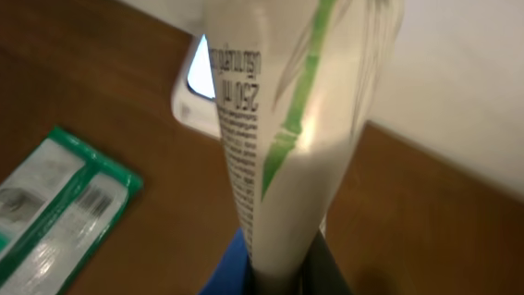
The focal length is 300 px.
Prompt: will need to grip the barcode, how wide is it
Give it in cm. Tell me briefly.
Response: Maybe 3.4 cm.

